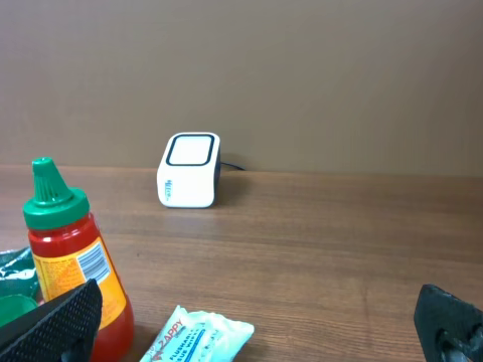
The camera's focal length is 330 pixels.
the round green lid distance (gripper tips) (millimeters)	185
